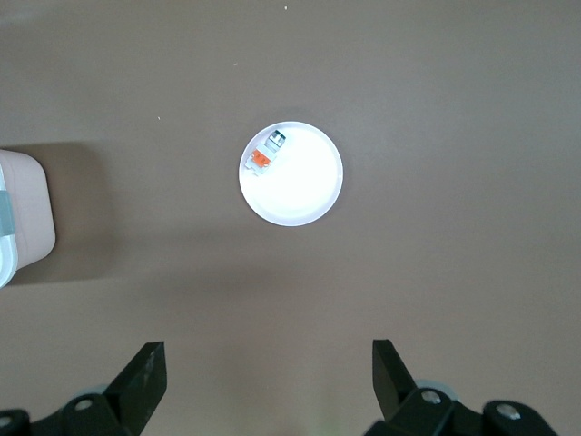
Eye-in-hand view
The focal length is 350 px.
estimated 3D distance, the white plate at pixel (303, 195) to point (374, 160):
14.3 centimetres
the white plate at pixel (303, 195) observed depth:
64.1 centimetres
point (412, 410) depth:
10.0 centimetres
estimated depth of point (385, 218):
65.0 centimetres
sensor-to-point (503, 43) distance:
61.1 centimetres
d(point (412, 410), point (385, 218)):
57.0 centimetres
